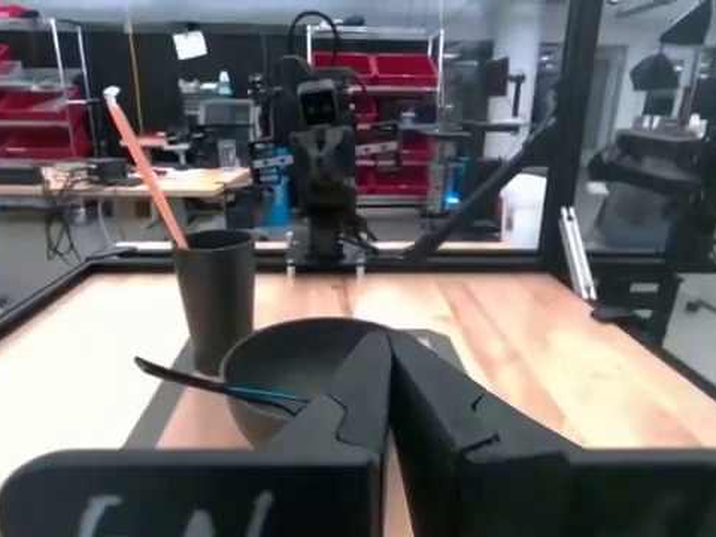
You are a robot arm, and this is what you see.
the bowl located at [299, 372] z-depth:
41 cm
point [594, 336] depth from viewpoint:
58 cm
viewer distance to point [394, 200]:
441 cm
measured depth of point [431, 115]:
420 cm
